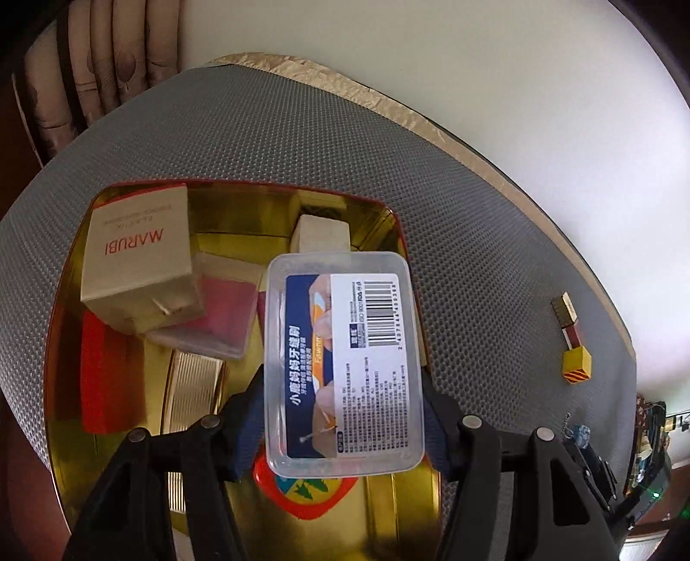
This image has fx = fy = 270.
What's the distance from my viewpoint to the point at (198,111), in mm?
216 mm from the camera.
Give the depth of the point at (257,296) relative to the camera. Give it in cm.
About 13.7 cm from the camera.
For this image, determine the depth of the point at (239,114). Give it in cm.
The point at (239,114) sits about 22.8 cm away.
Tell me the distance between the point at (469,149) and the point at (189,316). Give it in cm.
It's about 45.3 cm.
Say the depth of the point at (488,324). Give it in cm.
Its depth is about 21.2 cm.
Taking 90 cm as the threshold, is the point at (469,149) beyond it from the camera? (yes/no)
No.
